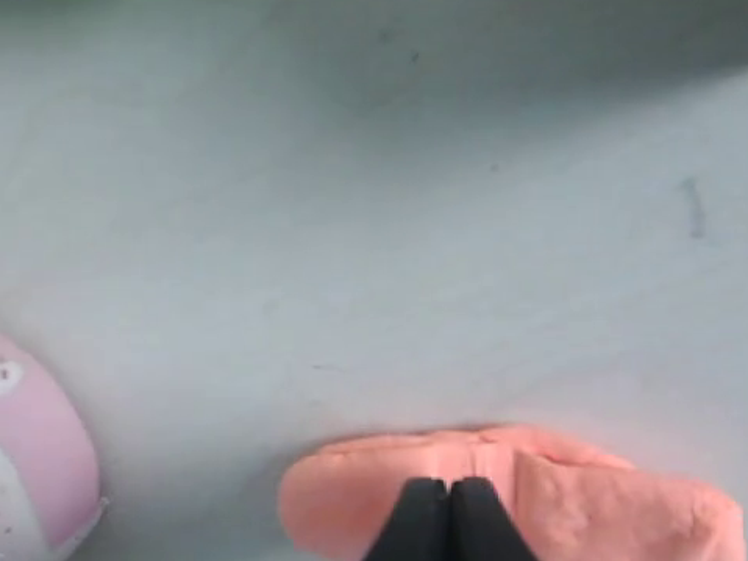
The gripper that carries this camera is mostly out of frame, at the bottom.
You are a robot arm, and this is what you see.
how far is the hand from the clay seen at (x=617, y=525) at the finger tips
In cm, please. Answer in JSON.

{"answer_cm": 2.8}

